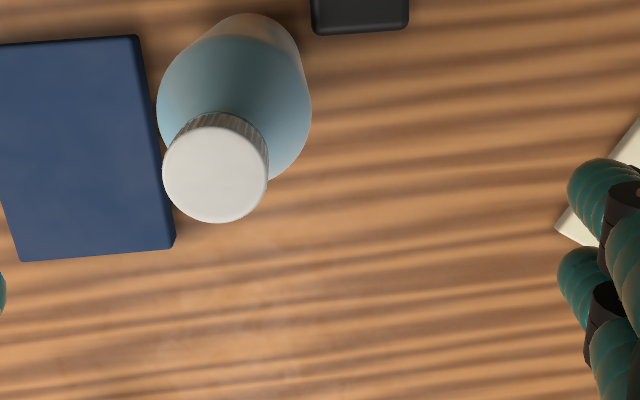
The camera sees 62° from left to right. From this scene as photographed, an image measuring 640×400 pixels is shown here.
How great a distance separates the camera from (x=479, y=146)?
399 millimetres

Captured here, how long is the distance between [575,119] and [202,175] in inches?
12.93

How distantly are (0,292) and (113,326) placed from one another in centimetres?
34.1

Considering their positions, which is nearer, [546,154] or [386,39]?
[386,39]

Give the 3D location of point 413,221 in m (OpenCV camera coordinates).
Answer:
(0.073, 0.017, 0.419)

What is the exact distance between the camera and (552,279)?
17.68 inches

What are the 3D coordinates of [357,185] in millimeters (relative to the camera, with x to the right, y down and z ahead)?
(28, -11, 404)

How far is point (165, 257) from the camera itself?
16.38 inches

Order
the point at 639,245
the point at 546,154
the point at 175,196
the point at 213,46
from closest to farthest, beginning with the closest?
the point at 639,245
the point at 175,196
the point at 213,46
the point at 546,154

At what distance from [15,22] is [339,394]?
0.384m

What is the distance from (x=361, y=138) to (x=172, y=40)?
0.146 metres

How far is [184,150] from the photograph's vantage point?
0.158 m

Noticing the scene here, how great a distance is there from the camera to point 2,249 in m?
0.404

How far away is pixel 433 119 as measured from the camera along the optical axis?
15.28 inches

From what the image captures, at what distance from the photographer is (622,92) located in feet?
1.280

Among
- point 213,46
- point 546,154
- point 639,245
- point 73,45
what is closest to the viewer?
point 639,245

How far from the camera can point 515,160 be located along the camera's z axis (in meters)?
0.405

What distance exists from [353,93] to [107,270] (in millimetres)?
233

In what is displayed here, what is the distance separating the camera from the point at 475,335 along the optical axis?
0.466 meters

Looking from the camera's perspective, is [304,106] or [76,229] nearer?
[304,106]

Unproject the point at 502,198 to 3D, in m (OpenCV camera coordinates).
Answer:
(0.142, -0.001, 0.417)

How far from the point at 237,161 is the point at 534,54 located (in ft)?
0.955
